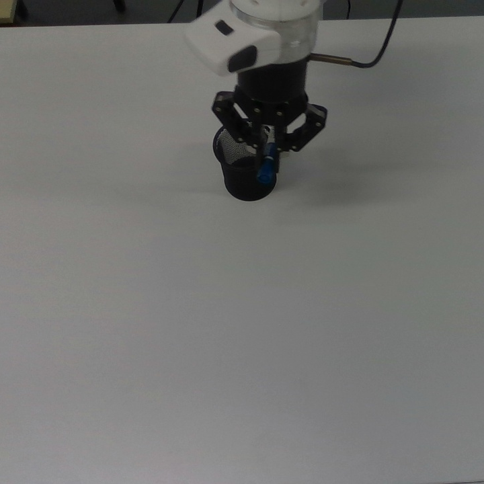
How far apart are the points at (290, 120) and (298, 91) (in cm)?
5.0
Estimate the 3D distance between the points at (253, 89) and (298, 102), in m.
0.058
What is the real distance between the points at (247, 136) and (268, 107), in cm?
5.8
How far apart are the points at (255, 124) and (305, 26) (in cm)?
14.8
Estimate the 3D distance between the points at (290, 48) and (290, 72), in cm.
3.4
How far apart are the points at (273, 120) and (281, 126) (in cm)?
1.3
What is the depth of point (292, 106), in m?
0.666
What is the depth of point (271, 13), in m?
0.546
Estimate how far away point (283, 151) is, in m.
0.719
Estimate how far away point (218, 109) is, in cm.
67.7
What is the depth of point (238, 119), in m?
0.712
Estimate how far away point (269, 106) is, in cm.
66.9
